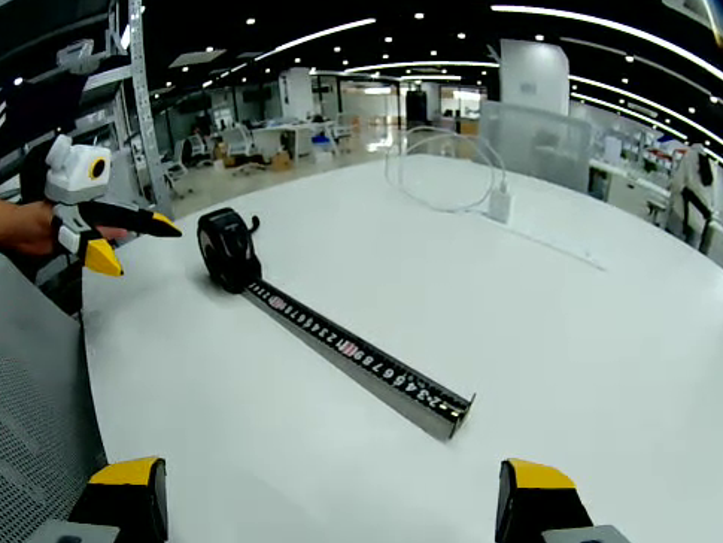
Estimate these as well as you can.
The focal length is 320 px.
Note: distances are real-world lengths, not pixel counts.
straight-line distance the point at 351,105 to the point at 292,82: 1.15 m.
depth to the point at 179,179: 4.15 m.
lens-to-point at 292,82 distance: 4.96 m.
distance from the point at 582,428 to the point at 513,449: 0.06 m.
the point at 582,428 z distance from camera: 0.17 m.
